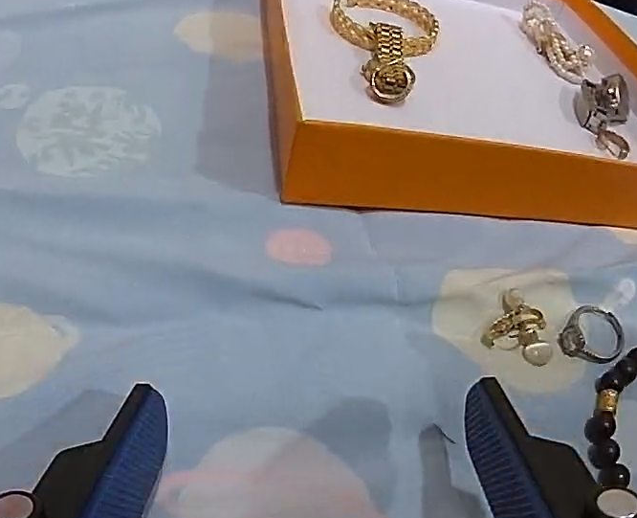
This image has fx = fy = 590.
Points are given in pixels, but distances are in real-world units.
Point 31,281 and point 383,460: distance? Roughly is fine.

About 0.10 metres

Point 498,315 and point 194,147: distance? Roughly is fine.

About 0.11 metres

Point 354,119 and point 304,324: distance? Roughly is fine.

About 0.10 metres

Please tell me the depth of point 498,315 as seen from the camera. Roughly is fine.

About 0.17 metres

